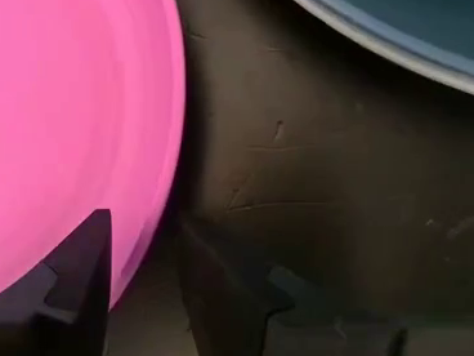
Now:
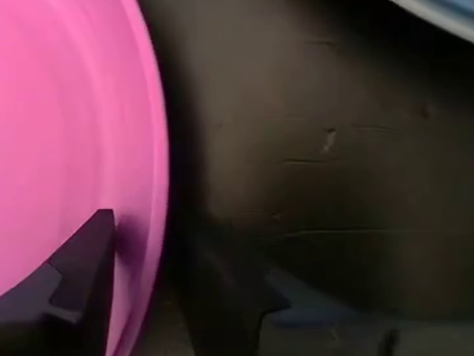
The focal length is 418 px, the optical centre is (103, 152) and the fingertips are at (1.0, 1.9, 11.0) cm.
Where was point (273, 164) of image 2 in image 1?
[239, 149]
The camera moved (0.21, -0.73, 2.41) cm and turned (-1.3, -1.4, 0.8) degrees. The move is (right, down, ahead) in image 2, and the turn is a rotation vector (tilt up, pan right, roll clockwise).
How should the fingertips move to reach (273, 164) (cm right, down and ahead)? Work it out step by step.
In image 1: (239, 149)
Lens distortion: small
Without the rotation = (239, 149) rotated by (1.3, 1.4, -0.8) degrees = (250, 137)
Disparity in y = 137 - 164 = -27 px
Pixels from centre = 137 - 152 = -15 px
Depth = (focal length * move down - pixels from centre * move ahead) / disparity = (418 * (-0.73) - (-15) * 2.41) / (-27) = (-305.14 - (-36.15)) / (-27) = -268.99 / (-27) = 10.0 cm
Right of the camera = (x - centre x) * depth / focal length = (273 - 103) * 10.0 / 418 = 4.1 cm
Down from the camera = (y - centre y) * depth / focal length = (164 - 152) * 10.0 / 418 = 0.3 cm
Offset = (right, down, depth) - fingertips = (4.1, 0.3, 10.0) - (1.0, 1.9, 11.0) = (3.1, -1.6, -1.0) cm
Is that point where the fingertips would close? no
